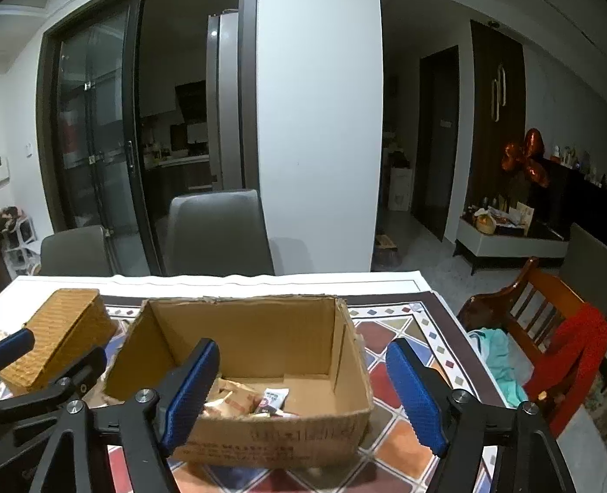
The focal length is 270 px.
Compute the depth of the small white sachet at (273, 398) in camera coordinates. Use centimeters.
Roughly 30.4cm.
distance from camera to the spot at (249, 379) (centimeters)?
Roughly 34.5cm.
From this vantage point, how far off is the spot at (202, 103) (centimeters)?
Roughly 295.5cm.
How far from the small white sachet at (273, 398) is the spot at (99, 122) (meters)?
Roughly 1.775m.
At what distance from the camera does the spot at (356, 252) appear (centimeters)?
Roughly 147.5cm.
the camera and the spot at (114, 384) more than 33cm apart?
Nope.
